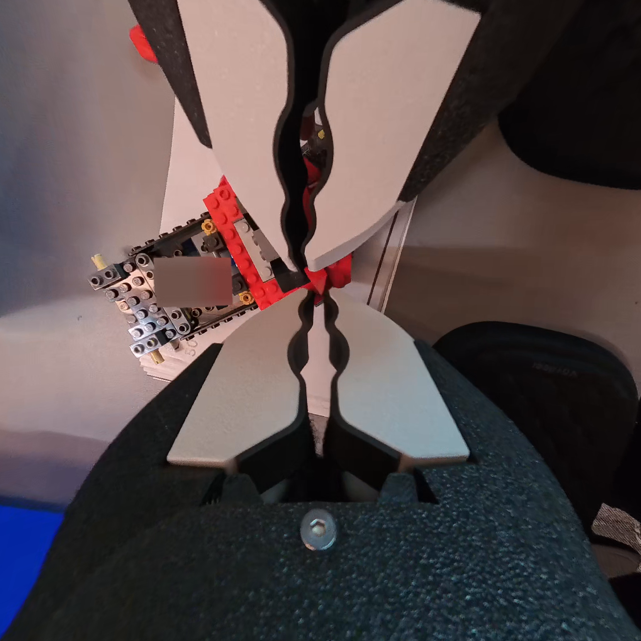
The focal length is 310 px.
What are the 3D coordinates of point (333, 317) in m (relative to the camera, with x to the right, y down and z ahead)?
(0.005, -0.001, 0.111)

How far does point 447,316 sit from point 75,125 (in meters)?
0.221

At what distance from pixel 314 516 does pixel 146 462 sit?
0.121ft

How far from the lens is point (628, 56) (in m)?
0.130

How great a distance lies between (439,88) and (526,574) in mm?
87

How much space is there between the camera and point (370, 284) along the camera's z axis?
0.570ft

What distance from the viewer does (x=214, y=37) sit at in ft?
0.224

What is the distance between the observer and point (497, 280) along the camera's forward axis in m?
0.173

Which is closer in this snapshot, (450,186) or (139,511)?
(139,511)

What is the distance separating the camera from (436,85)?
64 millimetres

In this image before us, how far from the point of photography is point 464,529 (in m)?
0.050

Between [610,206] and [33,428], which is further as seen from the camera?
[33,428]

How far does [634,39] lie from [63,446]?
0.366m

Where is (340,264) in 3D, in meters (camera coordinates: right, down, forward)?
(0.009, -0.026, 0.142)

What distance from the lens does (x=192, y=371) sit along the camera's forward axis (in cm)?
8.6

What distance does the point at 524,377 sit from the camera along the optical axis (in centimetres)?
16.7
